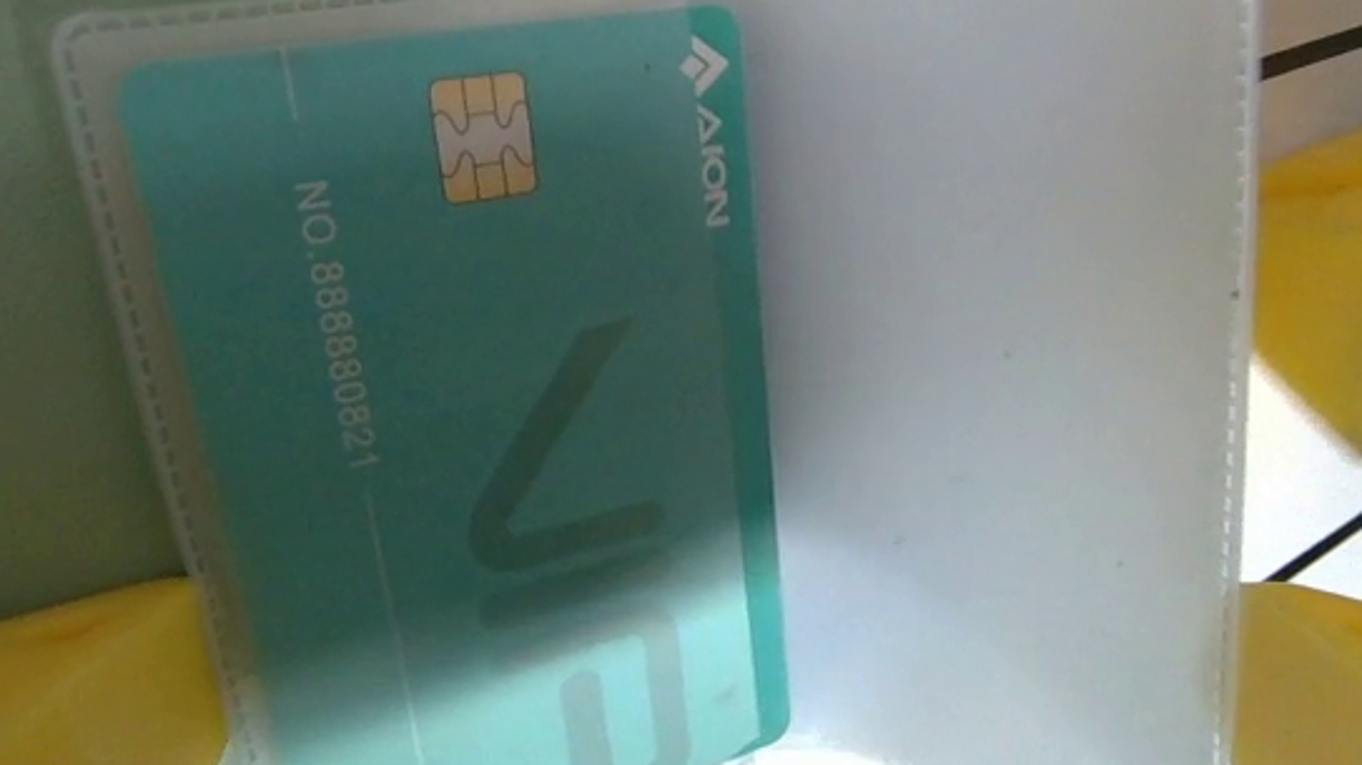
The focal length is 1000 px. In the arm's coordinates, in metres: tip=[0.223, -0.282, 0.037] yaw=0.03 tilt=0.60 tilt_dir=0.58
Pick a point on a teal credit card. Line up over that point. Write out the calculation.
Teal credit card: at (455, 254)
Spot straight below the gripper: (629, 545)
Error right in the image ≈ -0.019 m
Error up in the image ≈ 0.035 m
Image right, in the arm's axes = (cos(yaw), sin(yaw)) = (cos(0.03), sin(0.03)) = (1.000, 0.030)
Image up, in the arm's axes = (-sin(yaw), cos(yaw)) = (-0.030, 1.000)
Move = error right × image right + error up × image up = -0.019 × (1.000, 0.030) + 0.035 × (-0.030, 1.000) = (-0.020, 0.034) m
Target = tip + move = (0.223, -0.282) + (-0.020, 0.034) = (0.203, -0.248) m
Length of the move = √((-0.020)² + 0.034²) = 0.039 m
Lined up before the move (within 0.02 m)? 0.039 ≥ 0.02, so no
